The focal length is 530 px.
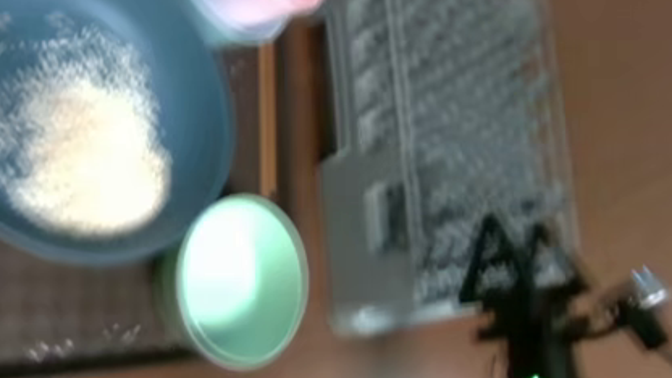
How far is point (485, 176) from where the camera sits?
0.709m

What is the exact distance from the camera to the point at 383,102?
496 mm

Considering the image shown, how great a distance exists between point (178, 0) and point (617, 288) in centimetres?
38.6

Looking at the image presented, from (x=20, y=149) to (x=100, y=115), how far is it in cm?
6.0

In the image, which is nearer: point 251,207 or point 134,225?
point 134,225

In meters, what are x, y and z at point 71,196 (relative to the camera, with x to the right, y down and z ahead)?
(-0.169, 0.005, 0.328)

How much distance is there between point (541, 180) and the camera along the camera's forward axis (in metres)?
0.854

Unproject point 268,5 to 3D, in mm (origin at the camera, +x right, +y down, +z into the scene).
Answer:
(-51, -137, 403)

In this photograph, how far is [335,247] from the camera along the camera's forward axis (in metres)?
0.509

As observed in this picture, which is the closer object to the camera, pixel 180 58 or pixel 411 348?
pixel 180 58

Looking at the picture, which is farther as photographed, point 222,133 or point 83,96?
point 222,133

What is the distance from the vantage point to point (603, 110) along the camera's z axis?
0.898 m

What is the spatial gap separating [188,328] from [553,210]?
66.4 cm

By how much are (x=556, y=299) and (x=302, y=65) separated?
0.321m

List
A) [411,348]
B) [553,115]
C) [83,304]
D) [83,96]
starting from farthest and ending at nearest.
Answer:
[553,115], [411,348], [83,96], [83,304]

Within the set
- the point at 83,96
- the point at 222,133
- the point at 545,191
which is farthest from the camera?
the point at 545,191

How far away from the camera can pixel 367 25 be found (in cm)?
51.4

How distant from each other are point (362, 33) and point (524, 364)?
0.329 meters

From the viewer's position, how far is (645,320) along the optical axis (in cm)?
38.1

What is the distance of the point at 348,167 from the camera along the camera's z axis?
0.508m

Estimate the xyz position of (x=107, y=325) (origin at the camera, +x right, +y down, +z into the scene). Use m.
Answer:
(-0.150, 0.089, 0.330)

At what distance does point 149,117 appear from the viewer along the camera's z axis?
38.4cm

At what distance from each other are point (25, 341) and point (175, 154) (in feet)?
0.530
